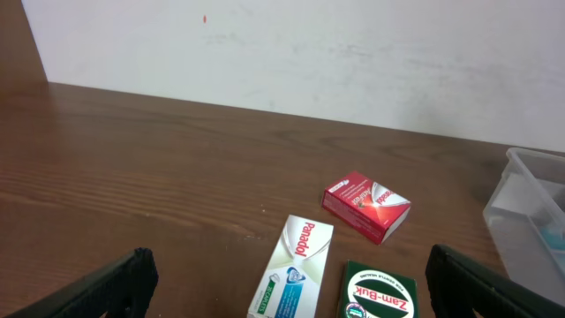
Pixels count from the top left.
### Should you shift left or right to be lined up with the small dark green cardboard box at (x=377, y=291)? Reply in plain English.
From the hand's current position, the small dark green cardboard box at (x=377, y=291) is to the right.

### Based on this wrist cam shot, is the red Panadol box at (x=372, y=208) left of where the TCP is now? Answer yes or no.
No

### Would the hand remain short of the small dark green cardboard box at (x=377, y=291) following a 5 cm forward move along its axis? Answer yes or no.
Yes

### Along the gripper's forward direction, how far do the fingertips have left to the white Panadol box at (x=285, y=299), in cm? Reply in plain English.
Counting only the direction the gripper points, the white Panadol box at (x=285, y=299) is ahead of the jaw tips by 8.7 cm.

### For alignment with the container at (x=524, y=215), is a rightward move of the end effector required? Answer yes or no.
Yes

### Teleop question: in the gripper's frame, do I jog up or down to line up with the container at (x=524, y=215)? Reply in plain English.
To aim directly at the container at (x=524, y=215), the end effector must shift, in its own frame, down.

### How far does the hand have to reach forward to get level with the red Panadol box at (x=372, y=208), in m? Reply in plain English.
The approach depth from the fingertips to the red Panadol box at (x=372, y=208) is about 0.207 m.

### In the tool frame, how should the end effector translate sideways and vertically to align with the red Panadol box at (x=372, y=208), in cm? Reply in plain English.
The alignment correction needed for the red Panadol box at (x=372, y=208) in the gripper's own frame is 10.3 cm right and 12.7 cm down.

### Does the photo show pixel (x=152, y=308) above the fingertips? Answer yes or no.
No.

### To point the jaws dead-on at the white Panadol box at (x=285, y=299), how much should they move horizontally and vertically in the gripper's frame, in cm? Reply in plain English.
Aligning the claw with the white Panadol box at (x=285, y=299) in the gripper frame takes 0.1 cm right and 13.1 cm down.

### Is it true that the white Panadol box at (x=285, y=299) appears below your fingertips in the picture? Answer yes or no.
Yes.

